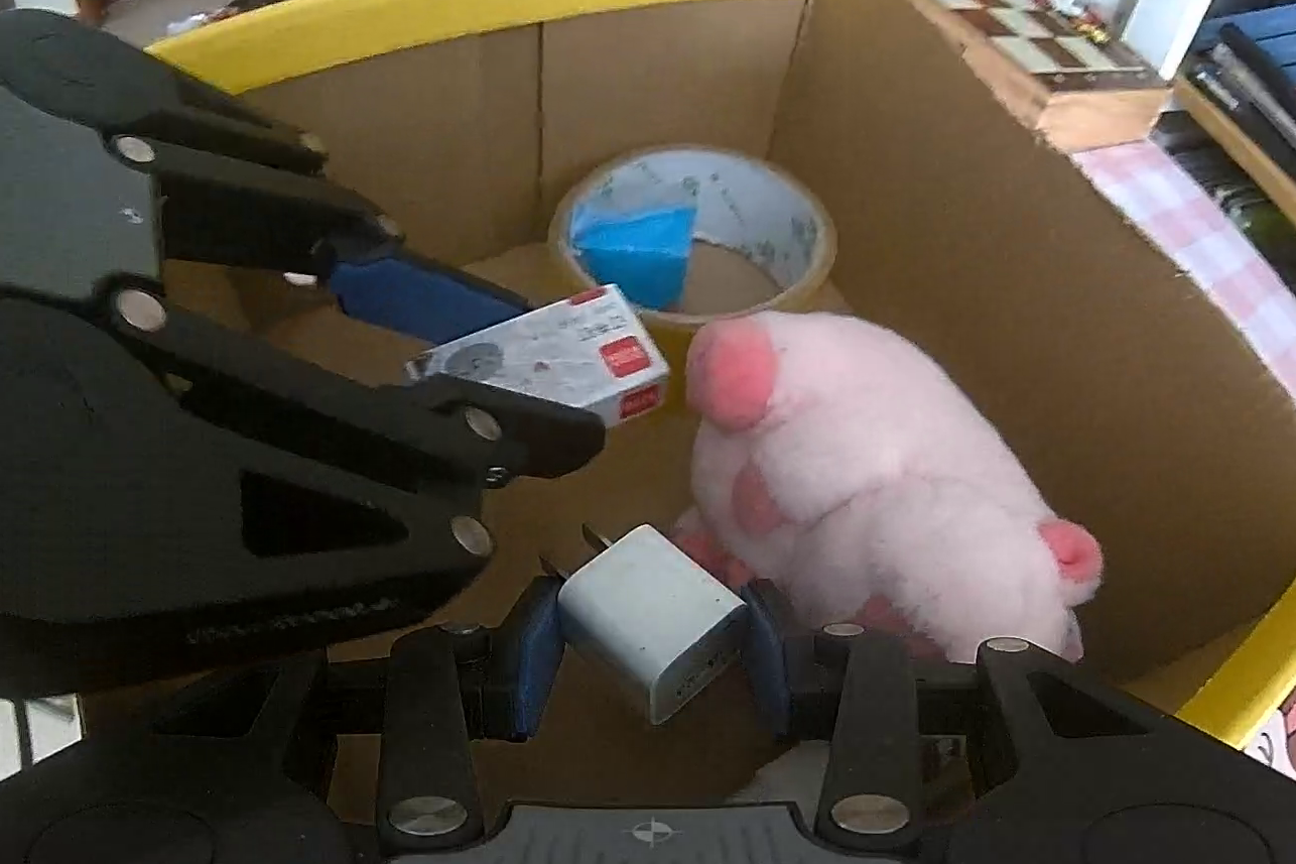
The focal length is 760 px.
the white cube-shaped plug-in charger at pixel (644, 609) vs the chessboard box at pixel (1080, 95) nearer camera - the white cube-shaped plug-in charger
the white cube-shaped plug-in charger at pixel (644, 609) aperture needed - 3.1 cm
